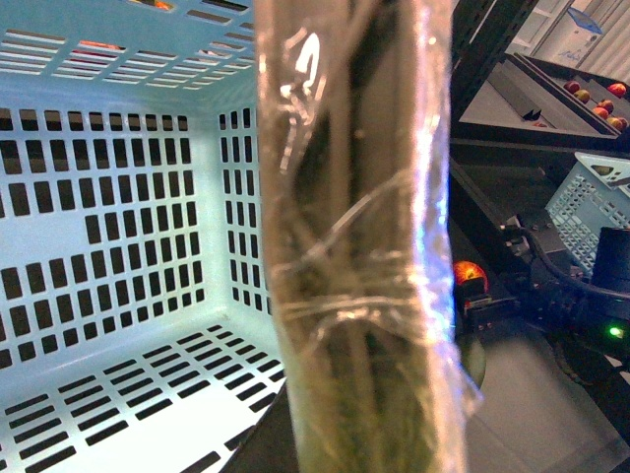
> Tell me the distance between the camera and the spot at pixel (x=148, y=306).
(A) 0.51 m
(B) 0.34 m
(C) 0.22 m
B
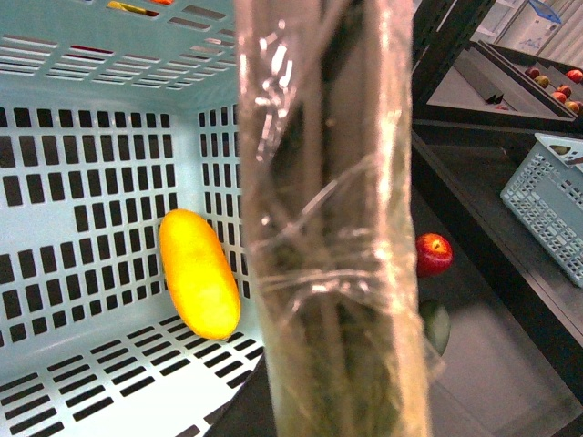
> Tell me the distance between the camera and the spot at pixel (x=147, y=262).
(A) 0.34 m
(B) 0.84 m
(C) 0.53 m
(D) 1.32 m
A
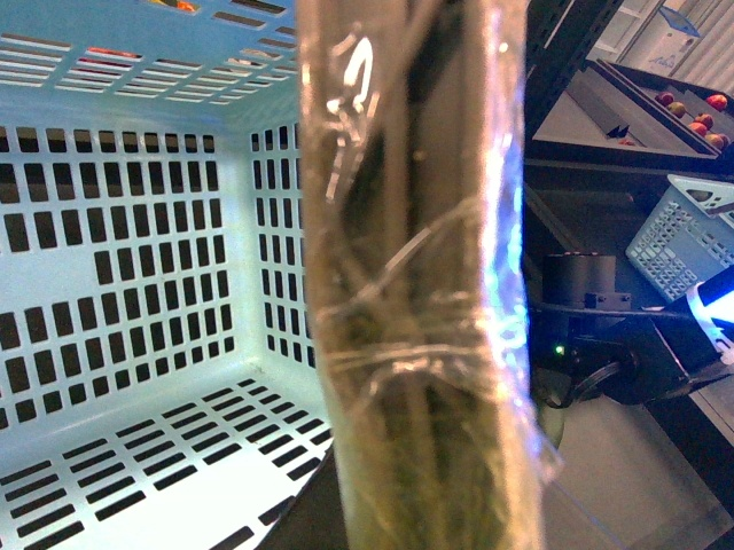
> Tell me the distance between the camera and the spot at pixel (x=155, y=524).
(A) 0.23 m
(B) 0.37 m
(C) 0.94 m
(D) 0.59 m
A
